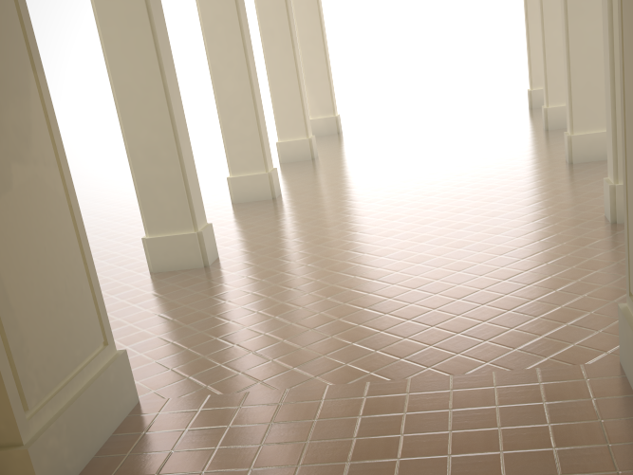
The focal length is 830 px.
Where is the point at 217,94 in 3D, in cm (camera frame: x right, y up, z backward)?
(-151, 219, -1331)

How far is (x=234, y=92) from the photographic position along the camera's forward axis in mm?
13251

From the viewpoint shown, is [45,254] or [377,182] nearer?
[45,254]

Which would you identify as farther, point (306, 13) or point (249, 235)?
point (306, 13)

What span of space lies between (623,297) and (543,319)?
763 mm

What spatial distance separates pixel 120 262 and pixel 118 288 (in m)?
1.34

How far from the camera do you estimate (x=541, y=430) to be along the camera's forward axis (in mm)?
4785

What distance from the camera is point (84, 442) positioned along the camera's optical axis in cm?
534

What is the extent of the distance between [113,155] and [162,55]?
1492cm

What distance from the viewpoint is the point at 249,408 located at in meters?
5.78

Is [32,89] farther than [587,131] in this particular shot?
No

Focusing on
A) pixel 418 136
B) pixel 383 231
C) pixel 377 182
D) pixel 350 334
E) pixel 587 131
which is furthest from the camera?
pixel 418 136

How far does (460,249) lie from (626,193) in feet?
12.6

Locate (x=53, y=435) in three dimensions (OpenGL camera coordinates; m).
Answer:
(-1.58, -1.19, -4.99)

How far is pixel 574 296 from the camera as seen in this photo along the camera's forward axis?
695 centimetres

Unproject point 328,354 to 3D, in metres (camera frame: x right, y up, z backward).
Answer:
(0.10, -0.93, -6.55)

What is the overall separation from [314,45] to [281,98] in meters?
3.93

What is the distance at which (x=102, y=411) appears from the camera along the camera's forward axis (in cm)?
563

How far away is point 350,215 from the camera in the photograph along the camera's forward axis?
11448 millimetres

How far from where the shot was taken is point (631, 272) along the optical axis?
5.13 meters

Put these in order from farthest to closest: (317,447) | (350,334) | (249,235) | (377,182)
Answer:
(377,182) → (249,235) → (350,334) → (317,447)

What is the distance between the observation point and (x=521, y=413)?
5035mm

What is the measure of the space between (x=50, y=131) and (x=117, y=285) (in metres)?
4.27
